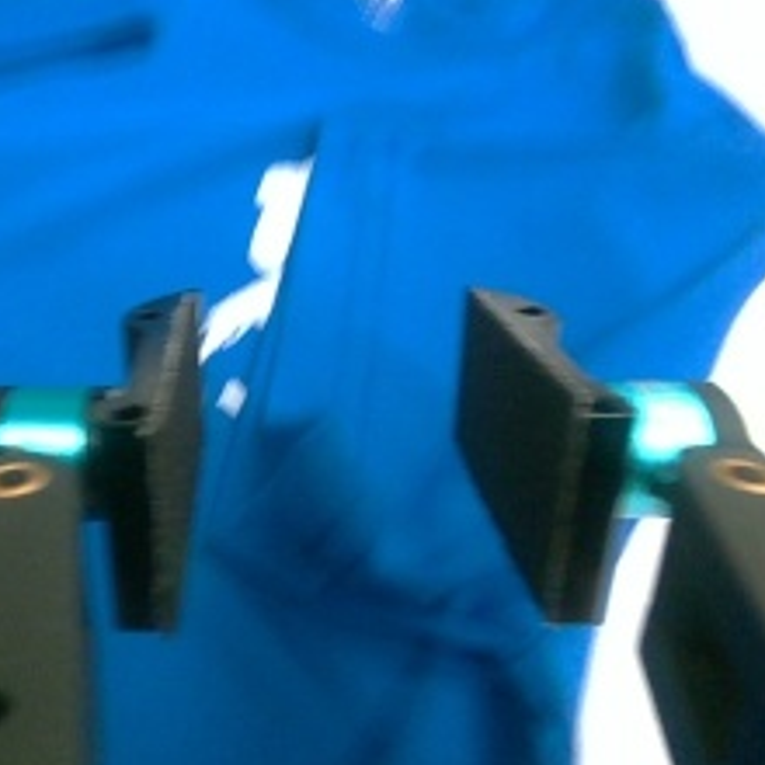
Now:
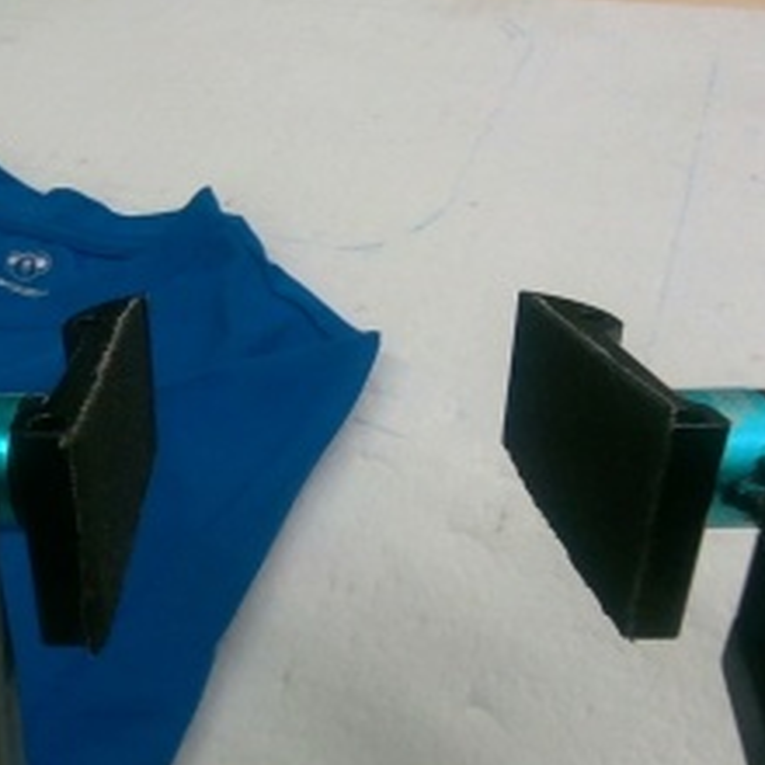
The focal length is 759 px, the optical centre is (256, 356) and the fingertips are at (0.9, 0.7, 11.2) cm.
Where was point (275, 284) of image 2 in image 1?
[692, 72]
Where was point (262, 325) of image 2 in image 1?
[670, 114]
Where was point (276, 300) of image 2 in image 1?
[693, 89]
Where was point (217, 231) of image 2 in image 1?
[624, 0]
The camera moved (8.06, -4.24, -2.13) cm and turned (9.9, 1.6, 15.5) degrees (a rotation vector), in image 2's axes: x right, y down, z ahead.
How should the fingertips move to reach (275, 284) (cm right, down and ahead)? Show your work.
Same point in image 1: (692, 72)
Lens distortion: small
With the camera's turn undone = (692, 72) rotated by (-9.9, -1.6, -15.5) degrees = (573, 121)
Parallax in x = 573 - 275 = 298 px
Pixels from centre = 573 - 256 = 317 px
Depth = (focal length · move right - pixels from centre · move ahead) / parallax = (759 · 8.06 - 317 · (-2.13)) / 298 = (6117.54 - (-675.21)) / 298 = 6792.75 / 298 = 22.8 cm
Right of the camera = (x - centre x) · depth / focal length = (275 - 256) · 22.8 / 759 = 0.6 cm
Down from the camera = (y - centre y) · depth / focal length = (284 - 356) · 22.8 / 759 = -2.2 cm
From the fingertips = (right, down, depth) - fingertips = (0.6, -2.2, 22.8) - (0.9, 0.7, 11.2) = (-0.3, -2.9, 11.6) cm
Would the fingertips close on that exact spot? no
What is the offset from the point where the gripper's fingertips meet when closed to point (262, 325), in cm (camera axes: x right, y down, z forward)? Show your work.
Same point in image 1: (670, 114)
Lens distortion: small
With the camera's turn undone = (670, 114) rotated by (-9.9, -1.6, -15.5) degrees = (566, 162)
Parallax in x = 566 - 262 = 304 px
Pixels from centre = 566 - 256 = 310 px
Depth = (focal length · move right - pixels from centre · move ahead) / parallax = (759 · 8.06 - 310 · (-2.13)) / 304 = (6117.54 - (-660.3)) / 304 = 6777.84 / 304 = 22.3 cm
Right of the camera = (x - centre x) · depth / focal length = (262 - 256) · 22.3 / 759 = 0.2 cm
Down from the camera = (y - centre y) · depth / focal length = (325 - 356) · 22.3 / 759 = -0.9 cm
From the fingertips = (right, down, depth) - fingertips = (0.2, -0.9, 22.3) - (0.9, 0.7, 11.2) = (-0.7, -1.6, 11.1) cm
Would the fingertips close on that exact spot? no
